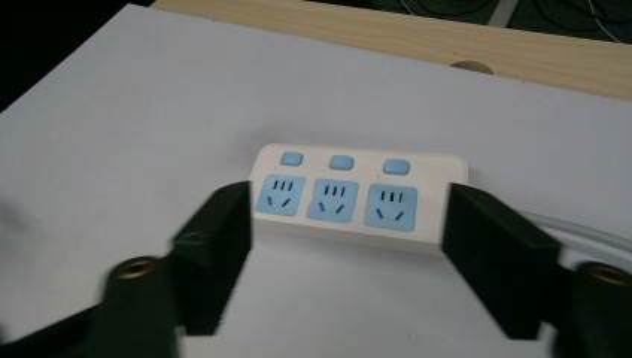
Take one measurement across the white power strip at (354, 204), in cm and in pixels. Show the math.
Physical size ≈ 7.1 cm
Opposite edges: (350, 242), (362, 150)
Apparent size = sqrt((362 - 350)^2 + (242 - 150)^2) = 93 px
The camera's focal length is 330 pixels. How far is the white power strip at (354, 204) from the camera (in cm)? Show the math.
Depth = focal length * physical size / apparent size = 330 * 7.1 / 93 = 25.2 cm
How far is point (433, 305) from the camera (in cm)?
21.3
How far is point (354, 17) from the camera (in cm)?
42.1
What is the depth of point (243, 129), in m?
0.34
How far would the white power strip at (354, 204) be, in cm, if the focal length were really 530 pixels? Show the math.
Depth = focal length * physical size / apparent size = 530 * 7.1 / 93 = 40.5 cm
